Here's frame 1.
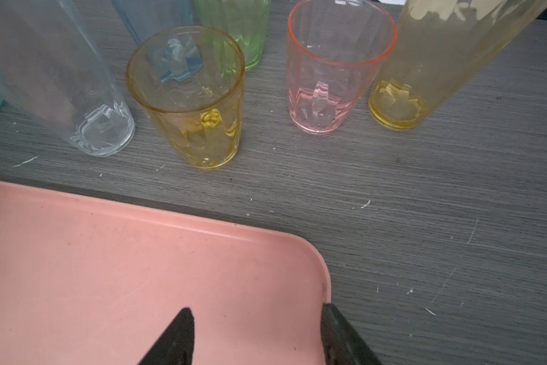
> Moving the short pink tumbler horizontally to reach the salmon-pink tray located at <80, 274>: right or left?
left
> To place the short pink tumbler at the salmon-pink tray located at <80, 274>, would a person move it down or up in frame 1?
down
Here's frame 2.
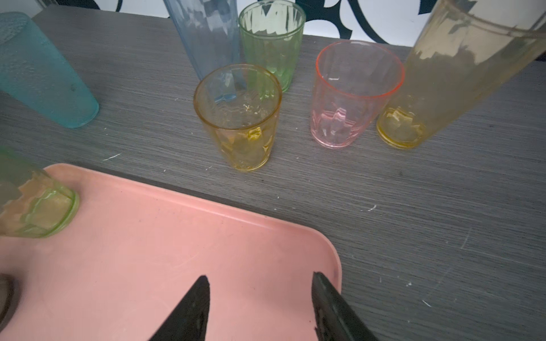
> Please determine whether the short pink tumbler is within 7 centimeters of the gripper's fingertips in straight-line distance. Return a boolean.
false
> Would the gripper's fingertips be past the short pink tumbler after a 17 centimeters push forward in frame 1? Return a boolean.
true
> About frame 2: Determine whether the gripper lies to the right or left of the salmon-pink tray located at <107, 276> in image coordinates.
right
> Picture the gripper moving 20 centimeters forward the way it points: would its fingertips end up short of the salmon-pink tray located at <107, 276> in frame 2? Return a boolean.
false
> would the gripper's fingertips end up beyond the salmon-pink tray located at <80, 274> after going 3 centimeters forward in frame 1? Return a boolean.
false
